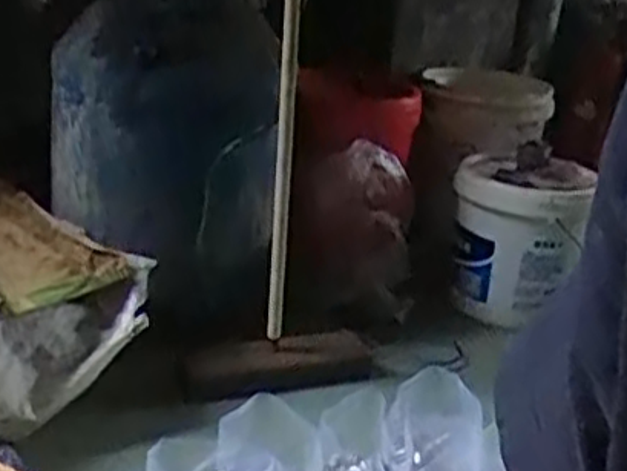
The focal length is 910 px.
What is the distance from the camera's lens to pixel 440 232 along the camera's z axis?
1.768 meters

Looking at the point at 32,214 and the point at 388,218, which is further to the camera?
the point at 388,218

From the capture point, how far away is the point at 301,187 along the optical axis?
1513 millimetres

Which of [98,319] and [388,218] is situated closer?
[98,319]

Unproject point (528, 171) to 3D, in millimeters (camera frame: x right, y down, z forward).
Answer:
(397, -119, 1695)

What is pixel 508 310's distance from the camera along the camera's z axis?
165.0cm

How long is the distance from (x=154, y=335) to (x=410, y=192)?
60.4 centimetres

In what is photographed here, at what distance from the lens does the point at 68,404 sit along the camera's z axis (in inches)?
47.34

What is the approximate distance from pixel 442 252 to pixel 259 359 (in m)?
0.488

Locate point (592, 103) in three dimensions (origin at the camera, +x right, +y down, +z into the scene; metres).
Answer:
(0.646, -0.305, 2.126)

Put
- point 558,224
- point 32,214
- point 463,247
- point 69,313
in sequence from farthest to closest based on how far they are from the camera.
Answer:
1. point 463,247
2. point 558,224
3. point 32,214
4. point 69,313

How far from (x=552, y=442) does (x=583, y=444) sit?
2.4 centimetres

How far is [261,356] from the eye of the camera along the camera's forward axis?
1442 millimetres

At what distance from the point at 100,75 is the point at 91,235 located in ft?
0.856

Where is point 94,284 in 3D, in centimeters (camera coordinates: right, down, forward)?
(-30.5, 6.8, 125.6)

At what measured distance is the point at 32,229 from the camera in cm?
135.7

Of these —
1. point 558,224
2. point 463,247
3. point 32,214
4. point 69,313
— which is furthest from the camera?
point 463,247

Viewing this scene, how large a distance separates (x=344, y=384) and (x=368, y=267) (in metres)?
0.257

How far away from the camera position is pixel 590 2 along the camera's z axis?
236.0 cm

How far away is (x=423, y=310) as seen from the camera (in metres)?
1.711

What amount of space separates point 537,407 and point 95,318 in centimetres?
97.9

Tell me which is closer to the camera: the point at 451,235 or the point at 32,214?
the point at 32,214

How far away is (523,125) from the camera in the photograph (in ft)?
6.376
